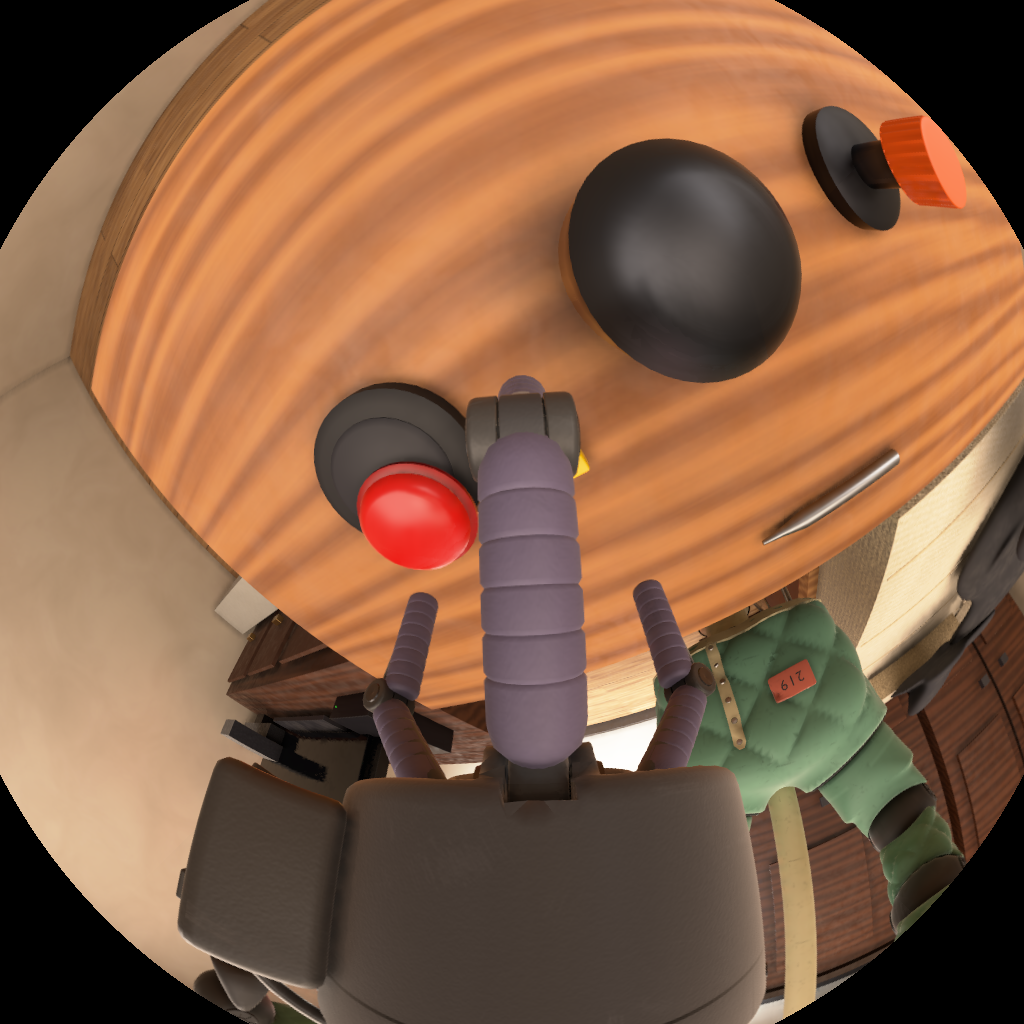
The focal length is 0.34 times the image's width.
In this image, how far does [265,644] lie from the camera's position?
3.739 ft

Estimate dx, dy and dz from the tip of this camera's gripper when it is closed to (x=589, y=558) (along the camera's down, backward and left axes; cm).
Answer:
(2.3, -13.0, -5.2)

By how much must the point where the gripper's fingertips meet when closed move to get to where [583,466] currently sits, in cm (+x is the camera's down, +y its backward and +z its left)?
(-4.0, -7.1, -3.5)

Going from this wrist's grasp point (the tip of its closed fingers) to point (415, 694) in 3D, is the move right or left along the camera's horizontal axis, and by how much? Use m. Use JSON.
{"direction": "left", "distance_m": 0.043}

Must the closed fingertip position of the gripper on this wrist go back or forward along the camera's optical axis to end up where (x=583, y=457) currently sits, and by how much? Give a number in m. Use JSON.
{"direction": "forward", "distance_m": 0.069}

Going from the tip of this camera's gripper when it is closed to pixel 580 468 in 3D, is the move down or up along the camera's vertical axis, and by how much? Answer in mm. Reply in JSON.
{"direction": "up", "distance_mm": 39}

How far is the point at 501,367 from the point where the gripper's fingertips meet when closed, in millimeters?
107

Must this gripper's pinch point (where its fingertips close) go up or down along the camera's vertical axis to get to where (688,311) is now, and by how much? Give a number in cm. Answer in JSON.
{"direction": "up", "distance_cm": 8.3}

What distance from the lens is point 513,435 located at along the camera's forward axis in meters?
0.05

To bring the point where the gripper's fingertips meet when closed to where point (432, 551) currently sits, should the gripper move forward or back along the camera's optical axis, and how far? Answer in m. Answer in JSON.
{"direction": "forward", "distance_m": 0.075}

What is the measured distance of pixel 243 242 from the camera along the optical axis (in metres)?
0.12

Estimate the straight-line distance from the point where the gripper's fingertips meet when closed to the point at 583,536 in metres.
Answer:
0.13

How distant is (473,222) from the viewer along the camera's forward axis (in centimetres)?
13.4

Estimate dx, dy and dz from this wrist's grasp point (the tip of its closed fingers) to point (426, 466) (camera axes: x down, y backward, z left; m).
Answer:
(-0.039, -0.058, 0.056)

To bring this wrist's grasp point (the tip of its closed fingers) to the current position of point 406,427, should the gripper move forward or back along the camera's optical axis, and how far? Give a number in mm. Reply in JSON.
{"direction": "forward", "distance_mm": 52}

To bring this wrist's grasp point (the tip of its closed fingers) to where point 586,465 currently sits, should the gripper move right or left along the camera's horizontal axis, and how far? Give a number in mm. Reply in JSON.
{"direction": "right", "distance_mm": 37}

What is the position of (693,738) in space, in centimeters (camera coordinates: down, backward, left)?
(6.9, -7.9, -5.5)
